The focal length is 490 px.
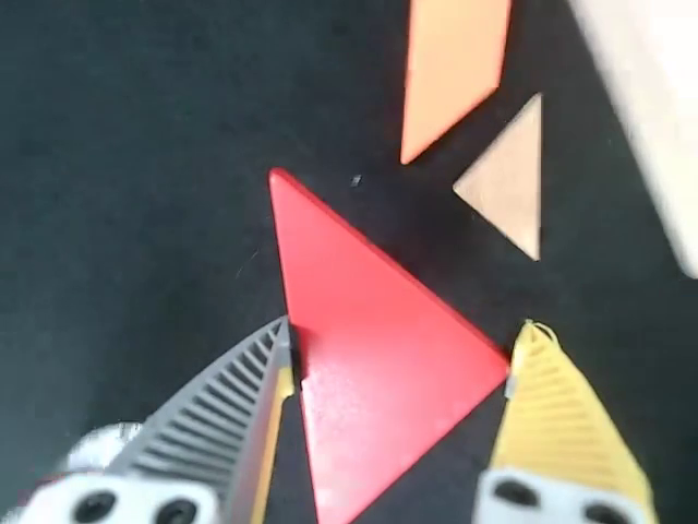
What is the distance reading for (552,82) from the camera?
5.84 inches

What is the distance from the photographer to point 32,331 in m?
0.208

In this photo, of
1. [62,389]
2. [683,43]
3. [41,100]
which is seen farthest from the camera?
[62,389]

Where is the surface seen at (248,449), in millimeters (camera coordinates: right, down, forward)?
(-15, 33, 86)

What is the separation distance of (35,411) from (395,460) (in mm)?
178

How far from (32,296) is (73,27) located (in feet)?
0.348

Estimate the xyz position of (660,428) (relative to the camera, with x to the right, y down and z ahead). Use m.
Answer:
(0.118, 0.063, 0.182)

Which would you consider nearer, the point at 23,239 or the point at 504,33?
the point at 504,33

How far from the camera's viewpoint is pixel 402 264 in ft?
0.572

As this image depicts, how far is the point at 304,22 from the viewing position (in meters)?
0.152

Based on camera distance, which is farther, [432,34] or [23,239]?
[23,239]

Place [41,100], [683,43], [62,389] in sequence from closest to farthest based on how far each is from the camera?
[683,43], [41,100], [62,389]

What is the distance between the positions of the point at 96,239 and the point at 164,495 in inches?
5.58

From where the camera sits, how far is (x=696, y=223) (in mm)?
150

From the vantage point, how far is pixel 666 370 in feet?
0.572

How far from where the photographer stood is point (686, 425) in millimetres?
180

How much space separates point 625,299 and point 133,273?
0.582 feet

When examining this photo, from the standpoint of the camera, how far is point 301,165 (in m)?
0.168

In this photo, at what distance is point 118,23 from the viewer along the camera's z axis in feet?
0.525

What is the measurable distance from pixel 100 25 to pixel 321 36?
72 mm

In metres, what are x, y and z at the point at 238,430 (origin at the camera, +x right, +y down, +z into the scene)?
(-0.018, 0.032, 0.090)

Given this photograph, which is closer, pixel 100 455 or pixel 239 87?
pixel 239 87

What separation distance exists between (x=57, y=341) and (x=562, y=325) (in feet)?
0.651
